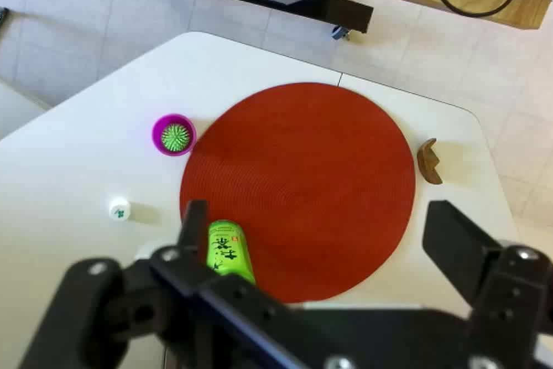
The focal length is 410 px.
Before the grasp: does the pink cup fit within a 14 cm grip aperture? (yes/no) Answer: Yes.
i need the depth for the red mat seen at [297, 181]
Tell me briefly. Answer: The camera is 61 cm from the red mat.
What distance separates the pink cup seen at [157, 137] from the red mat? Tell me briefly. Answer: Estimated: 22 cm.
